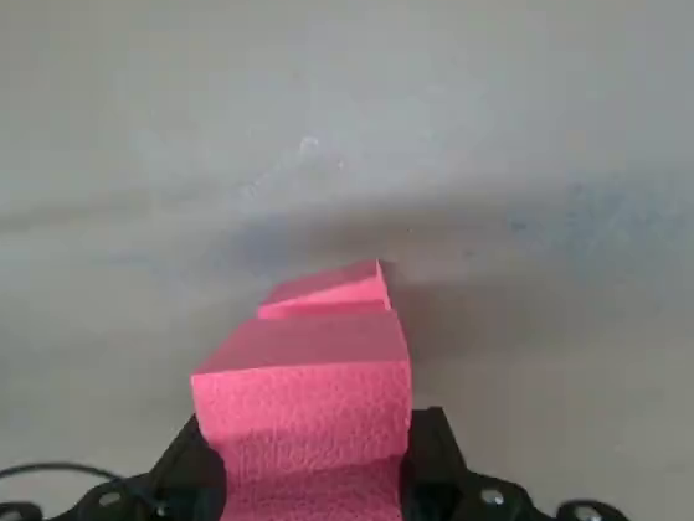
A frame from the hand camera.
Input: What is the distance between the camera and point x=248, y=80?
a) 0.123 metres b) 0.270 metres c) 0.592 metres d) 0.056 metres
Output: b) 0.270 metres
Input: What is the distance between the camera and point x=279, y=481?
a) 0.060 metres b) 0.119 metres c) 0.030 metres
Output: b) 0.119 metres
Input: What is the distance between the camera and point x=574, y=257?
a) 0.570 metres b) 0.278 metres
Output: b) 0.278 metres
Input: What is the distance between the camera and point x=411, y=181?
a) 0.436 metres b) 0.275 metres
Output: b) 0.275 metres
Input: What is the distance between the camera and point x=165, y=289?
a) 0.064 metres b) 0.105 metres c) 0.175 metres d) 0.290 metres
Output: d) 0.290 metres
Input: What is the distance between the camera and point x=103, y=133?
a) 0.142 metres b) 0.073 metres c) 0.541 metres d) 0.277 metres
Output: d) 0.277 metres
